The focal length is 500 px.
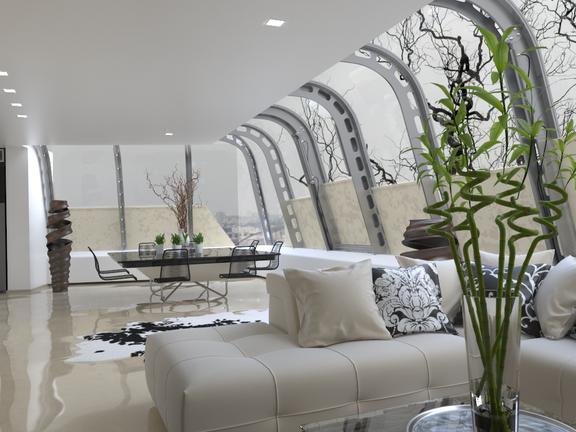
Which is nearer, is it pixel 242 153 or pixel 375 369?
pixel 375 369

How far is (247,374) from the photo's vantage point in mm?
2473

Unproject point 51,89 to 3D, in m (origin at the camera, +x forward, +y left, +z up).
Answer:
(5.97, 2.83, 1.51)

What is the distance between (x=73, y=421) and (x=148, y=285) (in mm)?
7649

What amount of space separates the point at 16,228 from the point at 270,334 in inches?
337

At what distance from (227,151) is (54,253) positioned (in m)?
4.24

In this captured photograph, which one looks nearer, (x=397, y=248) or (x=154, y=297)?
(x=397, y=248)

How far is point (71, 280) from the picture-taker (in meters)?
11.1

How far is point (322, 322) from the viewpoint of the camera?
3017 millimetres

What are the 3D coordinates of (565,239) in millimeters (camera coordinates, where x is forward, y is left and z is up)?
(4613, -2562, -216)

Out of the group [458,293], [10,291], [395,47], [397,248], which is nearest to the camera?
[458,293]

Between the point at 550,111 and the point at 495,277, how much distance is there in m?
2.04

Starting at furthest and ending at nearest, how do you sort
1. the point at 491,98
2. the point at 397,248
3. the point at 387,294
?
the point at 397,248
the point at 387,294
the point at 491,98

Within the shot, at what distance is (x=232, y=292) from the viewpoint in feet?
29.8

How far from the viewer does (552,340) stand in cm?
292

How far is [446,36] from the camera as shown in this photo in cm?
511

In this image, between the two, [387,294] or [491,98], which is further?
[387,294]

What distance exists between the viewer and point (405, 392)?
273cm

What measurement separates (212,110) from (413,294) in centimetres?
490

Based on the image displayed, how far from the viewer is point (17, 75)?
538cm

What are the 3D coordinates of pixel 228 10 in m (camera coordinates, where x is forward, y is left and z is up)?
(3.91, 0.47, 1.61)

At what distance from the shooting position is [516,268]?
339 centimetres

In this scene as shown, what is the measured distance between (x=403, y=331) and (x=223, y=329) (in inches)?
48.7
